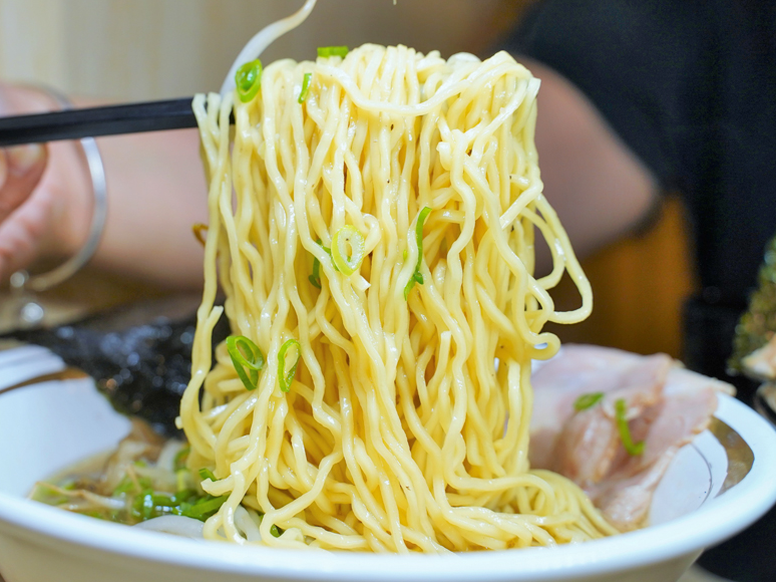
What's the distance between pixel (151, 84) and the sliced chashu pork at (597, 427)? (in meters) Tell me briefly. 0.221 m
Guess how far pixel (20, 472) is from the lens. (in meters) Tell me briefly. I'd say 0.184 m.
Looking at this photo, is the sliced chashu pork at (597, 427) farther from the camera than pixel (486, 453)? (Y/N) Y
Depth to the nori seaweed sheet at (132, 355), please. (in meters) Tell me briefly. 0.218 m, roughly.
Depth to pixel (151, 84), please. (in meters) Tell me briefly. Looks like 0.325 m.
